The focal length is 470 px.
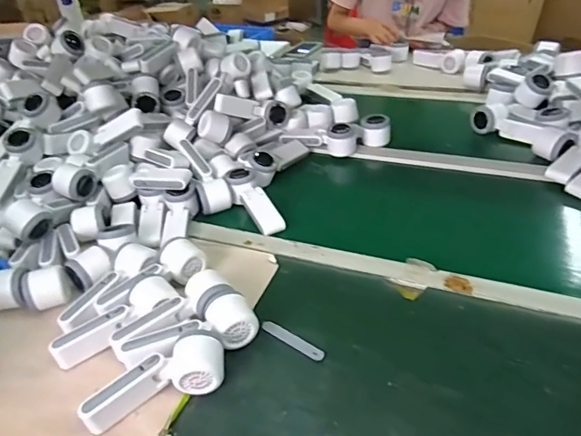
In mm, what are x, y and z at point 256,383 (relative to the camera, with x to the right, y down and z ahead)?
(-41, 196, 563)

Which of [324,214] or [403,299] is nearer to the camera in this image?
[403,299]

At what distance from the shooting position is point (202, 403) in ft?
1.773

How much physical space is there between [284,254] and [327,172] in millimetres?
313

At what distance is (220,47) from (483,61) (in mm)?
717

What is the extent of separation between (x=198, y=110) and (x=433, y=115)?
93.4 centimetres

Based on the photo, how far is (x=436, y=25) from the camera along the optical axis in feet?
5.666

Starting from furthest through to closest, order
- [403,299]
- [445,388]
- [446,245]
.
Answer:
[446,245], [403,299], [445,388]

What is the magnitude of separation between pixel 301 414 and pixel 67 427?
26.8 cm

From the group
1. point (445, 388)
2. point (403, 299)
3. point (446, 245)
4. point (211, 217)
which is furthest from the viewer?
point (446, 245)

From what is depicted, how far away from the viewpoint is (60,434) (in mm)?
525

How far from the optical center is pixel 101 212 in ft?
2.582

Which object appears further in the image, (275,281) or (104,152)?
(104,152)

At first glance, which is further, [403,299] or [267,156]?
[267,156]

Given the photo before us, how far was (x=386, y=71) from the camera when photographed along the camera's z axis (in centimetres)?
144.7

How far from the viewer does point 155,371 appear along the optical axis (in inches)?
21.17

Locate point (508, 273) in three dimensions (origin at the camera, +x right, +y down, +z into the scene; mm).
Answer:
(415, 106, 932)

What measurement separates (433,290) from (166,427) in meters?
0.385

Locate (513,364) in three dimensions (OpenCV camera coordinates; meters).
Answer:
(0.258, 0.170, 0.565)

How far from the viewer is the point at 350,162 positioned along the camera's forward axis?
1.031 m

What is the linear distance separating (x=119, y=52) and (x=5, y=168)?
401 millimetres

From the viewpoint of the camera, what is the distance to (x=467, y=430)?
19.76 inches

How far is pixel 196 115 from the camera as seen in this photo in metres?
0.980
